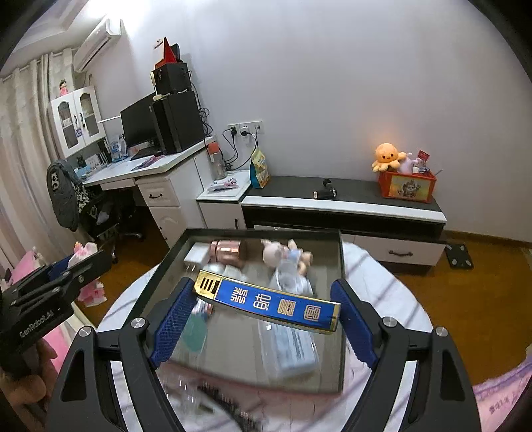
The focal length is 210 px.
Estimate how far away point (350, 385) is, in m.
0.170
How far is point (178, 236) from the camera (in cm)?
130.0
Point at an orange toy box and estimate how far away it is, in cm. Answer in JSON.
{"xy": [407, 185], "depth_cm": 90.3}
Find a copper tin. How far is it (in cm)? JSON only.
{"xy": [226, 249], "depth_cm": 33.3}
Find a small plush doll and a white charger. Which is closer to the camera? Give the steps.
Small plush doll: pixel (283, 254), depth ≈ 30.5 cm
White charger: pixel (195, 254), depth ≈ 36.1 cm
Depths: 30.5 < 36.1
Closer to the camera: small plush doll
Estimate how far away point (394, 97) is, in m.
0.807
